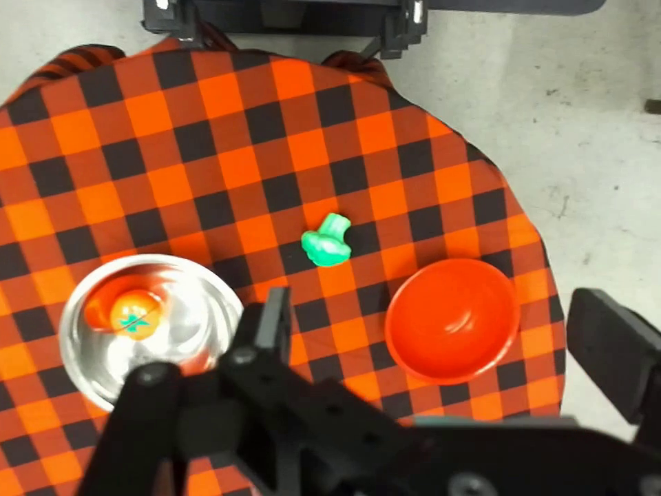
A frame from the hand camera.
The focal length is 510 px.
Query: The surface at (x=21, y=226) is how far from the camera? (in millimeters)
Result: Roughly 583 millimetres from the viewpoint.
Query: Between the surface at (x=626, y=99) and the surface at (x=336, y=295), which is further from where the shot was taken?
Result: My answer is the surface at (x=626, y=99).
Query: Quick one: the surface at (x=542, y=302) nearer the lens than the surface at (x=68, y=139)? Reply YES or NO.
Result: NO.
Query: Judging from the image, how far is the surface at (x=21, y=226) from the surface at (x=542, y=302)? (in millimeters)
Result: Somewhere around 646 millimetres.
